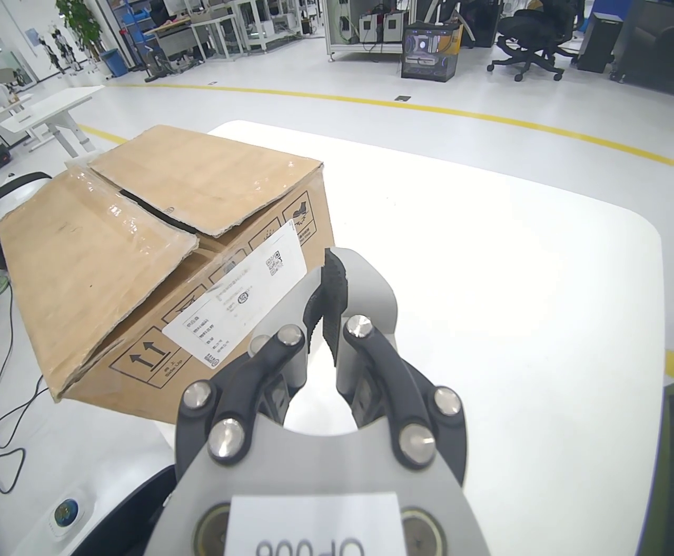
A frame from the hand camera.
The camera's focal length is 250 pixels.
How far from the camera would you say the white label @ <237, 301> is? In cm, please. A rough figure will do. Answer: ~21 cm
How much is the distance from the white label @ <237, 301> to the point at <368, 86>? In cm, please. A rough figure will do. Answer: ~287 cm
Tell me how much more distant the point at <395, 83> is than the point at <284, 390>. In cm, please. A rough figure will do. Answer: ~226 cm
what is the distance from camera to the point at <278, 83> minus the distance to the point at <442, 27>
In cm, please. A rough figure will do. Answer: ~78 cm
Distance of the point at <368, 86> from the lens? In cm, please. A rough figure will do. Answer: ~238 cm
